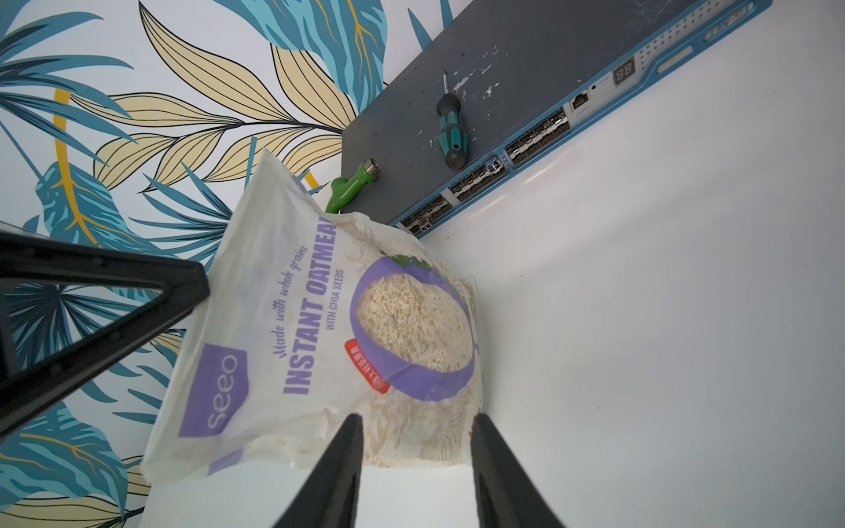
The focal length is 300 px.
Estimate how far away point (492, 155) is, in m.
0.294
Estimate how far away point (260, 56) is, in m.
0.465
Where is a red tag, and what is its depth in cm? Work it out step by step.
Pixel: (368, 368)
Edge pixels: (347, 341), (385, 393)
Size in the image = sqrt((385 - 347)**2 + (393 - 341)**2) = 64 px
True size ~ 3.4 cm
Distance from the camera = focal length * true size / size in the image = 300 * 3.4 / 64 = 15.9 cm
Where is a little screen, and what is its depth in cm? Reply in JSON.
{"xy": [624, 71], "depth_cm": 25.1}
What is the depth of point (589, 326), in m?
0.217
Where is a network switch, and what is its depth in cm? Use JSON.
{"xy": [526, 60], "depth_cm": 30.8}
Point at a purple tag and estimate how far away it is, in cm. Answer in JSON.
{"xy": [214, 393], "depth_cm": 11.8}
